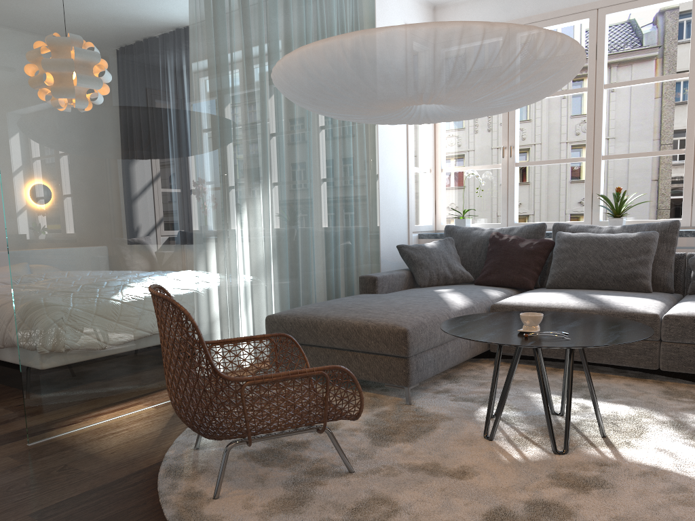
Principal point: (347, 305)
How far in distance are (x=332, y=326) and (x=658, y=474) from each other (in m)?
1.68

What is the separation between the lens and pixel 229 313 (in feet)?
11.6

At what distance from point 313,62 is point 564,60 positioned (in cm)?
103

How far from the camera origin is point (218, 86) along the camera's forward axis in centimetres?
337

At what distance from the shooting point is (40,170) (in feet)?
8.51

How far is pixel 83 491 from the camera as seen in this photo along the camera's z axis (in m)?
2.15

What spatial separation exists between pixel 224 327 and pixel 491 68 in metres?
2.03

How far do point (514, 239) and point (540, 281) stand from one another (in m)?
0.38

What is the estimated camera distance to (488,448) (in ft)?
7.91

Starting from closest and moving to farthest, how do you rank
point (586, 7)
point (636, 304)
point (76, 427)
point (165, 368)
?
point (165, 368), point (76, 427), point (636, 304), point (586, 7)

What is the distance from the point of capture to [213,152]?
337cm

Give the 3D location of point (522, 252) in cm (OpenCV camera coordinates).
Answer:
(125, -38, 428)

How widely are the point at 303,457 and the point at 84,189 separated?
158 cm

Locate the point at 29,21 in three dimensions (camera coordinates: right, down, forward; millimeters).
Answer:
(-1335, -1194, 2520)

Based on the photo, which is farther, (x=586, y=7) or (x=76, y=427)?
(x=586, y=7)

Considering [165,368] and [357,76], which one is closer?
[165,368]

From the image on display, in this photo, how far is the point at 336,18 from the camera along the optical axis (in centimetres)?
419

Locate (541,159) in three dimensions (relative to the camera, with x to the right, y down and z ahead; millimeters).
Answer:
(19326, -14571, 59652)

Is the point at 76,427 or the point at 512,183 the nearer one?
the point at 76,427

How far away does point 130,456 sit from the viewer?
8.06 ft

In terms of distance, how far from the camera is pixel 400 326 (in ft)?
9.84

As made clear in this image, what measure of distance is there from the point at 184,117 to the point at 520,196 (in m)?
62.0

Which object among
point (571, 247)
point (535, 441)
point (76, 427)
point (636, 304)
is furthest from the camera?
point (571, 247)
